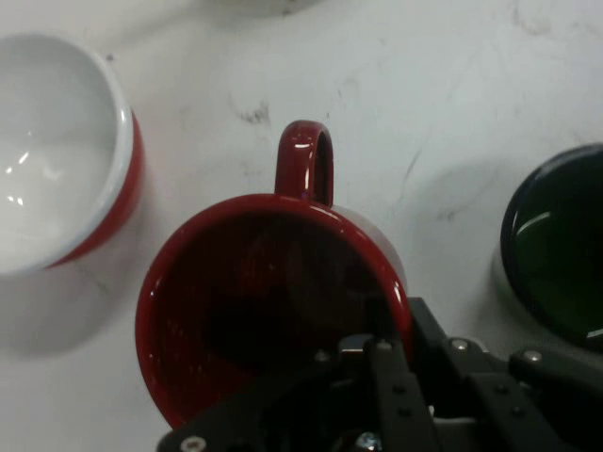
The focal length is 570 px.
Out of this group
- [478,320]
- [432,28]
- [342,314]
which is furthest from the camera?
[432,28]

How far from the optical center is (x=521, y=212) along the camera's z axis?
0.803ft

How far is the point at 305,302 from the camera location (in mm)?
238

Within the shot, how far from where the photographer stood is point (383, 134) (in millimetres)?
344

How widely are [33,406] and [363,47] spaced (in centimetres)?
30.2

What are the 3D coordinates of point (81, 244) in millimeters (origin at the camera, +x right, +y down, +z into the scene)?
(-117, 10, 305)

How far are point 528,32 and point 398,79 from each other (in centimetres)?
7.9

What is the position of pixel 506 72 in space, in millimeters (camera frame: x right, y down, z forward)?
(120, -90, 337)

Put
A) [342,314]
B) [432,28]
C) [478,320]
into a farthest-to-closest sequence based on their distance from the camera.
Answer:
[432,28]
[478,320]
[342,314]

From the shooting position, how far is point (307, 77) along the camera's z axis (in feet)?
1.191

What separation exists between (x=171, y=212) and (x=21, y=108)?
0.389 ft

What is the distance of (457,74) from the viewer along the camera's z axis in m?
0.343

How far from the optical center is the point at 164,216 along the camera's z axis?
0.363 metres

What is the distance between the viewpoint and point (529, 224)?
0.310 metres

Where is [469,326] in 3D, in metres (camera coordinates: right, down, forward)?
(0.091, 0.055, 0.311)

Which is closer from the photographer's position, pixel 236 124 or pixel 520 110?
pixel 520 110

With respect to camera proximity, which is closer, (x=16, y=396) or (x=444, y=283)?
(x=444, y=283)

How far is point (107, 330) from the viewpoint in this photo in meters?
0.354

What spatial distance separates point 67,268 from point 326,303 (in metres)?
0.208

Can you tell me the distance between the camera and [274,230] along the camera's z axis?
0.227 meters

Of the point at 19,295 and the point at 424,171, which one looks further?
the point at 19,295

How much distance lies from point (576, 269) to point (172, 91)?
0.269m
